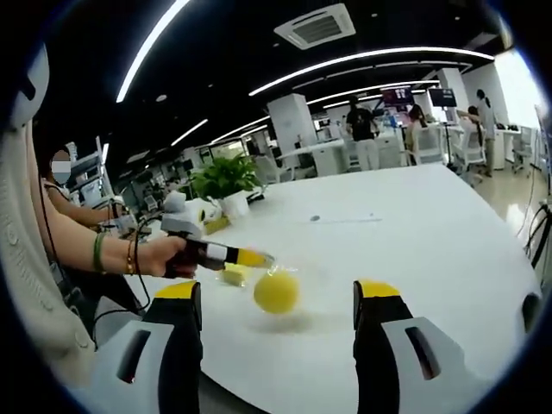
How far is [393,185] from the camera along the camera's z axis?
2.366 ft

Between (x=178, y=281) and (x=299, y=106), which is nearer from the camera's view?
(x=178, y=281)

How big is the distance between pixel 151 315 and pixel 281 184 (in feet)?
4.33

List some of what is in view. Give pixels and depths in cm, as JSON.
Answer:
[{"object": "bagged yellow silicone ball", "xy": [276, 291], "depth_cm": 27.3}, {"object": "white table", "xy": [431, 224], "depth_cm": 38.4}]

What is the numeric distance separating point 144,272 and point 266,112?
19.826 feet

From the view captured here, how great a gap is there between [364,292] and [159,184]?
6677 millimetres

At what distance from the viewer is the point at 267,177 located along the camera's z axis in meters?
3.67

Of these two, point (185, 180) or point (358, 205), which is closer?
point (358, 205)

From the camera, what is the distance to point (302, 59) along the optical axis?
9.641ft

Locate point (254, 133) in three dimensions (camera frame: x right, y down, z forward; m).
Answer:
(-0.754, -2.287, 5.569)

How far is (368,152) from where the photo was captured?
98.89 inches

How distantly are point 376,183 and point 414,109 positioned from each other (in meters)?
2.05

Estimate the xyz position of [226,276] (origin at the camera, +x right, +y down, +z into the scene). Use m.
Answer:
(-0.140, 0.199, 0.459)

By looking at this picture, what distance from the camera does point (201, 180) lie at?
2.825 feet

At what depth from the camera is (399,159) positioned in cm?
252.7

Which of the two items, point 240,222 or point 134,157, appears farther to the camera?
point 134,157

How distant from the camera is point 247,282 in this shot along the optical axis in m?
0.44

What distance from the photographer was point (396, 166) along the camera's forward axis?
8.488 ft
